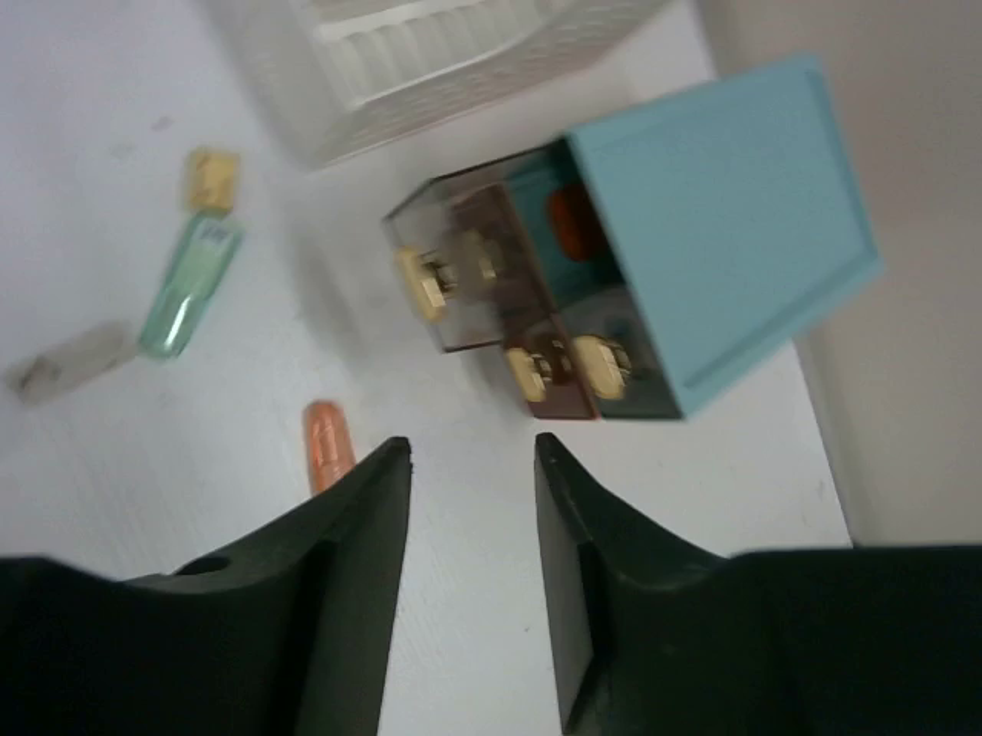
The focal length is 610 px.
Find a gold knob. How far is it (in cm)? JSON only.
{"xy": [605, 361], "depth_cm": 33.3}
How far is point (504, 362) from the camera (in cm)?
43.8
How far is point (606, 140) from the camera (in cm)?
30.5
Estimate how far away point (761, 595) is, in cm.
3.2
